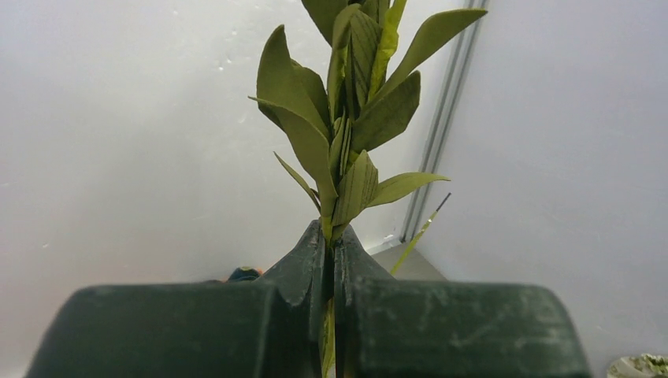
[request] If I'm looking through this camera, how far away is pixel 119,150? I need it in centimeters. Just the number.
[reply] 44.0
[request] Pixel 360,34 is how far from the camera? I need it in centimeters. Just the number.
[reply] 9.4
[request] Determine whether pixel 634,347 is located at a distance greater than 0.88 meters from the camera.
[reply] Nope
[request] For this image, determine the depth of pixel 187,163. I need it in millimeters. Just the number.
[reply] 497
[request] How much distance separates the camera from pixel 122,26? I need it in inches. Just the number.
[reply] 14.8
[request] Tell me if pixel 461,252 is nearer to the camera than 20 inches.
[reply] Nope
